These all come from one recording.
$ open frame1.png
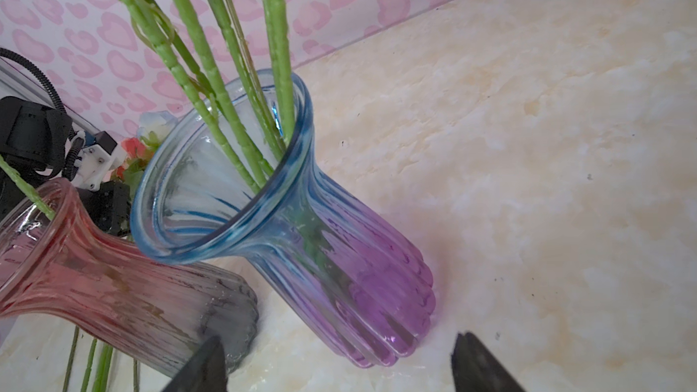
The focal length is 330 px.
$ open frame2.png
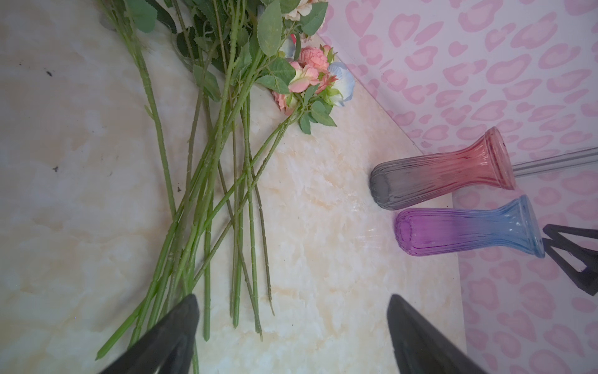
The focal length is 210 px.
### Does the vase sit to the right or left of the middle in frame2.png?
Right.

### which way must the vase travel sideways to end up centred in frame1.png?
Right.

